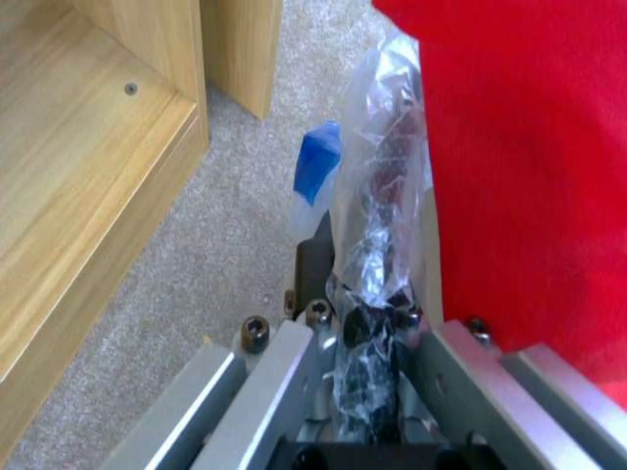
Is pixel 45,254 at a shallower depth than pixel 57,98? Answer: yes
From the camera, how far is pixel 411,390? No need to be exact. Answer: approx. 10 centimetres
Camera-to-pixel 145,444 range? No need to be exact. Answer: approx. 6 centimetres
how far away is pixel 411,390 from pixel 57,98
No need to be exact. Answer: approx. 44 centimetres
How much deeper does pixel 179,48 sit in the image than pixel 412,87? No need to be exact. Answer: approx. 22 centimetres
